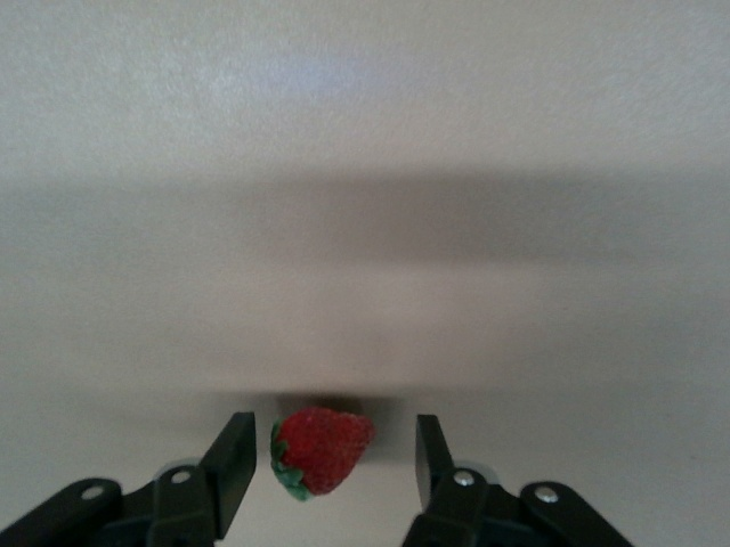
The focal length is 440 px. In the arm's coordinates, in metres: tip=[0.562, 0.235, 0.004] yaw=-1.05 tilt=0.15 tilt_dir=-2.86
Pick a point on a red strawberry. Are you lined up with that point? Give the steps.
Red strawberry: at (317, 445)
Spot straight below the gripper: (338, 435)
Error right in the image ≈ -0.005 m
Error up in the image ≈ 0.007 m (measured parallel to the ground, though from here the point appears below the landing spot)
Image right, in the arm's axes = (cos(yaw), sin(yaw)) = (cos(-1.05), sin(-1.05)) = (0.498, -0.867)
Image up, in the arm's axes = (-sin(yaw), cos(yaw)) = (0.867, 0.498)
Move = error right · image right + error up · image up = -0.005 · (0.498, -0.867) + 0.007 · (0.867, 0.498) = (0.004, 0.008) m
Goal = tip + move = (0.562, 0.235) + (0.004, 0.008) = (0.566, 0.243) m
Distance to move = √(0.004² + 0.008²) = 0.009 m
Lined up (within 0.02 m)? 0.009 < 0.02, so yes
